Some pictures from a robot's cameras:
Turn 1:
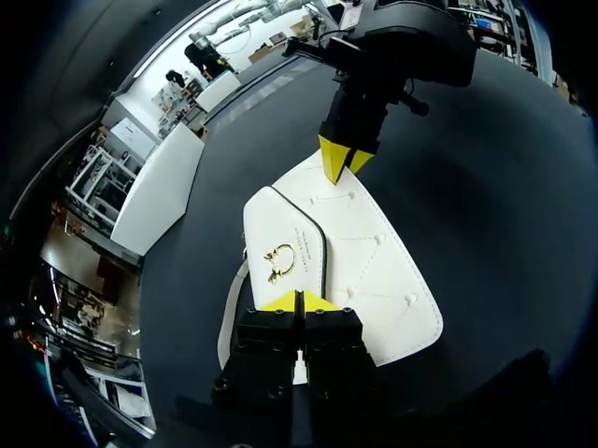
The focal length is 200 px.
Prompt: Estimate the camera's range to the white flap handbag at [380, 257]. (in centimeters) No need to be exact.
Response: The estimated depth of the white flap handbag at [380, 257] from the camera is 12 cm.

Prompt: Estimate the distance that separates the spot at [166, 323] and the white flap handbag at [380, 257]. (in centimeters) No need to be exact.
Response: The distance from the spot at [166, 323] to the white flap handbag at [380, 257] is 40 cm.

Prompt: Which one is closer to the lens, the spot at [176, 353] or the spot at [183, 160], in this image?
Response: Comparing the spot at [176, 353] and the spot at [183, 160], the smaller distance from the camera belongs to the spot at [176, 353].

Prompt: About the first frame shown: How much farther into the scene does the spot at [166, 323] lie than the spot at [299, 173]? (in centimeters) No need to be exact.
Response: The depth of the spot at [166, 323] exceeds that of the spot at [299, 173] by 9 cm.

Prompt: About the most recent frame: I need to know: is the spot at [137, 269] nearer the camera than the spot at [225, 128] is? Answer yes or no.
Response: No

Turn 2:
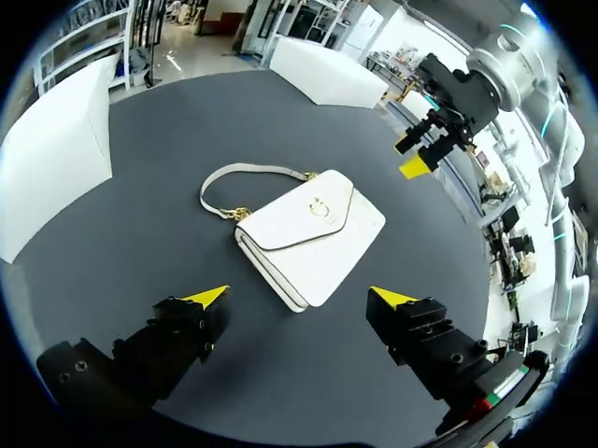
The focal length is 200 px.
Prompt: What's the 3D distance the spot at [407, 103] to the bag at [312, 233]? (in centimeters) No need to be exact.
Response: The distance separating the spot at [407, 103] and the bag at [312, 233] is roughly 160 cm.

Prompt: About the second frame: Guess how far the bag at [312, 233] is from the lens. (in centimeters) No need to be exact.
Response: The distance between the lens and the bag at [312, 233] is 24 cm.

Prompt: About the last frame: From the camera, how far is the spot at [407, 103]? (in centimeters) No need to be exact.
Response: Looking through the camera, the spot at [407, 103] is about 120 cm away.

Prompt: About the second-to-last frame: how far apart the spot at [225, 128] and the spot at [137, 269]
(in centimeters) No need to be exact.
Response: Measured in 3D, the distance from the spot at [225, 128] to the spot at [137, 269] is 364 cm.

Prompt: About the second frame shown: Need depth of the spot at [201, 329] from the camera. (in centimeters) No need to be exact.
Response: By my estimate, the spot at [201, 329] is 7 cm from the camera.

